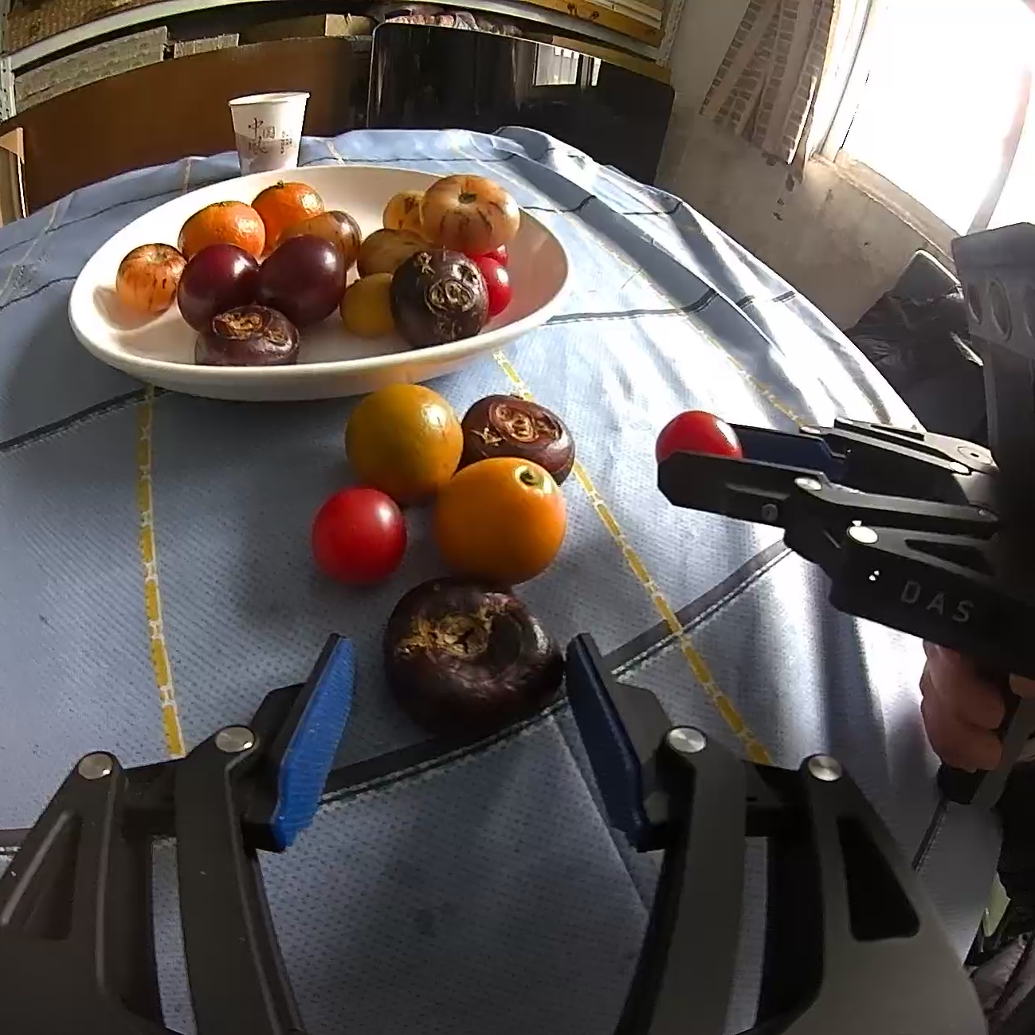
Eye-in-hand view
Tell me how wide the red tomato at (x=357, y=530) is. [cm] Number only.
2.6
What's the distance to the paper cup from the camera position (cm)? Number only.
31.5
